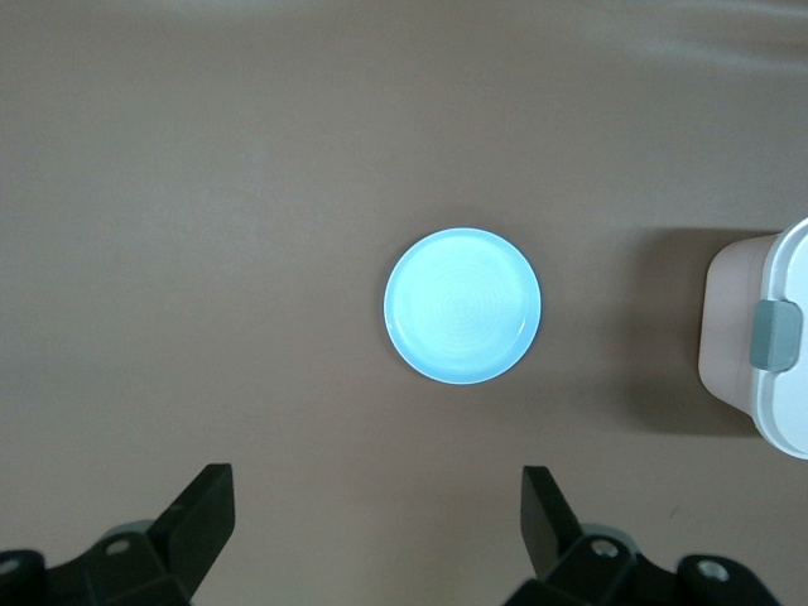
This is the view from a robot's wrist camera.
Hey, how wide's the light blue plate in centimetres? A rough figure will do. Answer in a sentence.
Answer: The light blue plate has a width of 19 cm.
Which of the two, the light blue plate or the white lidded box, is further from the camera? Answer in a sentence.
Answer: Of the pair the light blue plate and the white lidded box, the one farther out is the light blue plate.
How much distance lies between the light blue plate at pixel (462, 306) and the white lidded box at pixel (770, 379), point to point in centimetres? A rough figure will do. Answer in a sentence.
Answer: The light blue plate and the white lidded box sit about 32 cm from each other.
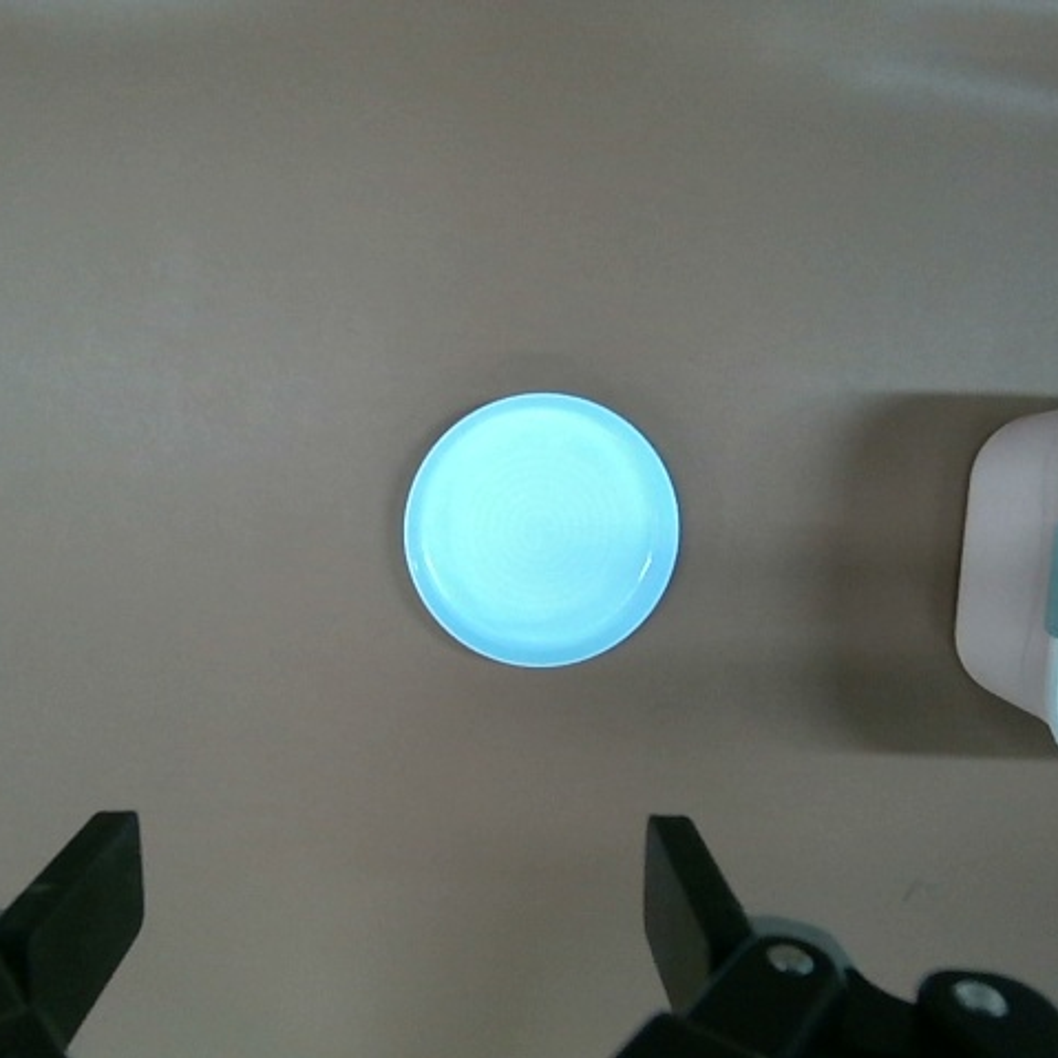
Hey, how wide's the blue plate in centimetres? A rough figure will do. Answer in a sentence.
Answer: The blue plate has a width of 19 cm.
